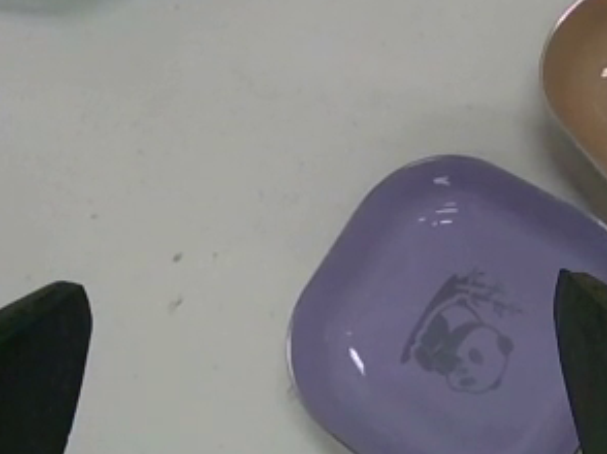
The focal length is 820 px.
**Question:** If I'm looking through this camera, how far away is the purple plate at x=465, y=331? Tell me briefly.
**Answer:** It's roughly 38.7 centimeters from the lens.

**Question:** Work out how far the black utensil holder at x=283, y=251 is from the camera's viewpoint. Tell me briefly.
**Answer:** I'd need a view that shows the black utensil holder, and this one doesn't.

